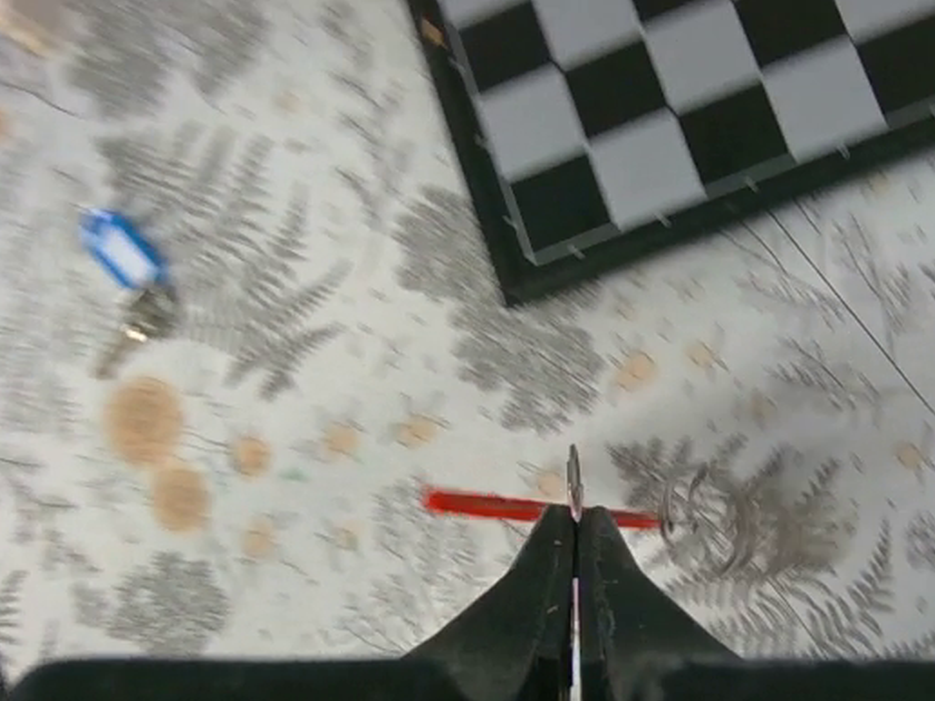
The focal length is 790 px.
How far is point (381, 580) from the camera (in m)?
0.330
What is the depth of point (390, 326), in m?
0.338
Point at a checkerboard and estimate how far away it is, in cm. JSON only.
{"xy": [662, 105], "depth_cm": 30.4}
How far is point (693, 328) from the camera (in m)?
0.316
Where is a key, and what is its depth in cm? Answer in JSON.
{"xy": [149, 319], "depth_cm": 35.7}
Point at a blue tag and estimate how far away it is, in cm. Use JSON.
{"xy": [118, 247], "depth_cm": 35.7}
